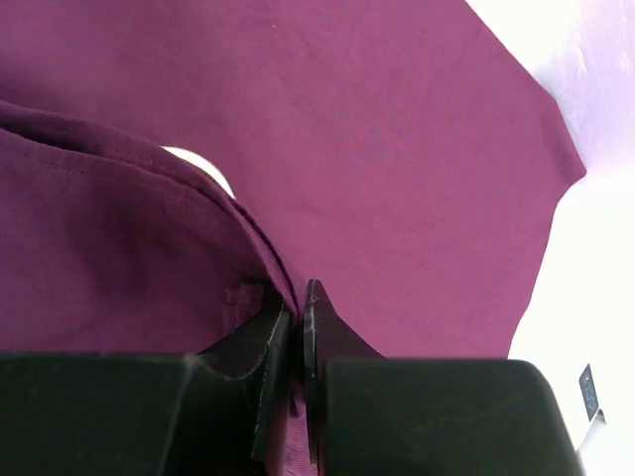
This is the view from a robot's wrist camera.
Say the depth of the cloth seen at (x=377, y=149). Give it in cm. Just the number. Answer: 26.9
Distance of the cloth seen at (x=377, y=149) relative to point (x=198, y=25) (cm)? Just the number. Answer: 13.4
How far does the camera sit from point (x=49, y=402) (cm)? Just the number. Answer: 3.1
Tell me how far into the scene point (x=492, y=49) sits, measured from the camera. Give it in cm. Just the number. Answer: 31.6
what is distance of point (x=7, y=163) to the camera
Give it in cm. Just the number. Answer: 14.4
